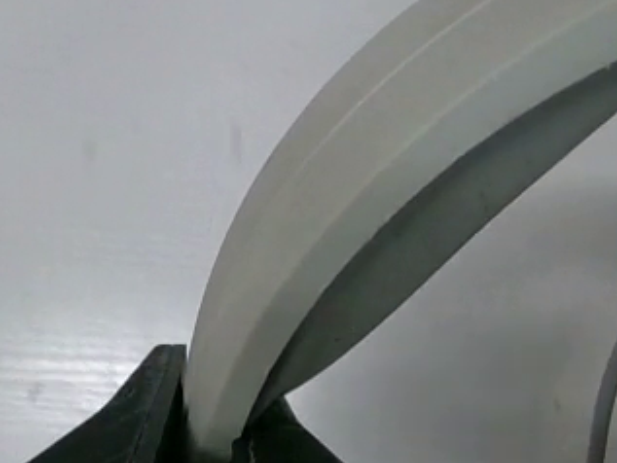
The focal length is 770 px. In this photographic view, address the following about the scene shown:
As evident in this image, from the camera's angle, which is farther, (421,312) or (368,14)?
(368,14)

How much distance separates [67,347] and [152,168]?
3.25 inches

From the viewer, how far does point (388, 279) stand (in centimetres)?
10.9

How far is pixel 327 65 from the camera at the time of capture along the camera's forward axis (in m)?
0.322

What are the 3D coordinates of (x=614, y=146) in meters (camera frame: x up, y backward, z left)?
(0.032, -0.306, -0.116)

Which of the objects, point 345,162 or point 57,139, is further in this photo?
point 57,139

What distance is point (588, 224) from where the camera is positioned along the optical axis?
301 millimetres

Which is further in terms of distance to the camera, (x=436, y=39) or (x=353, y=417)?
(x=353, y=417)

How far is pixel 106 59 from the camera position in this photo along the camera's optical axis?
1.085ft

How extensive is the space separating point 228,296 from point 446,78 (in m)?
0.040

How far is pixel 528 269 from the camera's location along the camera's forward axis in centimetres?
29.9

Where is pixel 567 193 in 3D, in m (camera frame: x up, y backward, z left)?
(0.014, -0.304, -0.098)

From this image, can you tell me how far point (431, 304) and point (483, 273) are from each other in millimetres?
23

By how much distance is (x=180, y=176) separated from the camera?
31.7cm

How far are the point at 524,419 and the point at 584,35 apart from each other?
0.227 m

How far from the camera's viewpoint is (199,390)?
103 mm

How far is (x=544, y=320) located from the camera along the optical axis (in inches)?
11.59

